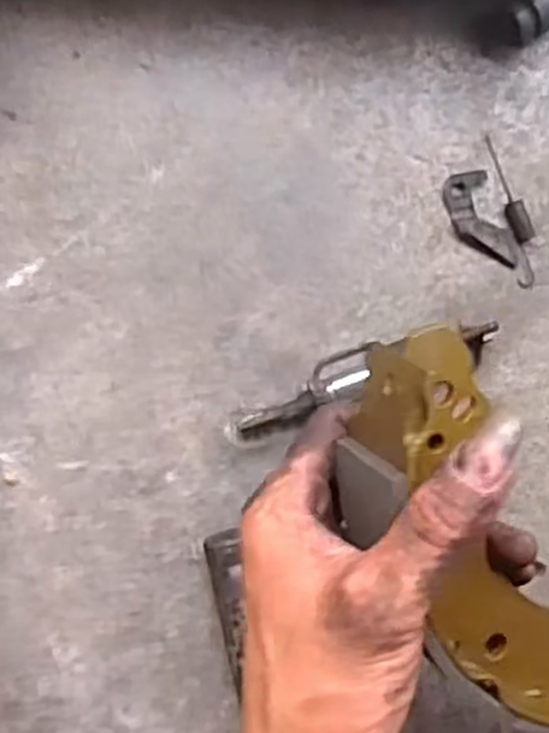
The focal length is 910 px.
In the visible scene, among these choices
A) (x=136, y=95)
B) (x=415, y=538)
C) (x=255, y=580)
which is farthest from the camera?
(x=136, y=95)

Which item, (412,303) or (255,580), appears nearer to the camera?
(255,580)

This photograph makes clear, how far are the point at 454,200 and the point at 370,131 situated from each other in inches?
2.08

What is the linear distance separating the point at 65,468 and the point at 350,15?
0.837 ft

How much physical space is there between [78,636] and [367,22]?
1.051ft

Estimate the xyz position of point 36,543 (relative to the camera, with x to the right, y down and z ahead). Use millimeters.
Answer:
(-107, 80, 426)

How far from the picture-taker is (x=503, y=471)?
26.7cm

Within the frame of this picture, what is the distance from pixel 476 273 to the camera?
1.445 feet

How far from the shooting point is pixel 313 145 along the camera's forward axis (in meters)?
0.43

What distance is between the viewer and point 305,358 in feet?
1.42

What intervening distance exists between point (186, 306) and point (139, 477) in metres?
0.08

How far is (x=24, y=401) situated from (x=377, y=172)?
19.6 cm

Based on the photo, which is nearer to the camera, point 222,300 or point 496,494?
point 496,494

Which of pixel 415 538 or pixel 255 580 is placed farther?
pixel 255 580

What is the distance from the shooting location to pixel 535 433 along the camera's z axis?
1.452 feet

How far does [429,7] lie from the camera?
1.432ft

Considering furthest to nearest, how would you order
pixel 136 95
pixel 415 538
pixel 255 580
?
pixel 136 95 > pixel 255 580 > pixel 415 538

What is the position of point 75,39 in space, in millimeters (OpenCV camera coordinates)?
(-91, -150, 420)

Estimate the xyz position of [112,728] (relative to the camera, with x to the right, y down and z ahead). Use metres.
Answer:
(-0.073, 0.166, 0.432)

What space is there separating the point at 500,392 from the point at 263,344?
12.0cm

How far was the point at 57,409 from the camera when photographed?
16.81 inches

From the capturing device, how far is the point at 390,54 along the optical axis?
17.08 inches

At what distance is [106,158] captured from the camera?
42.4cm
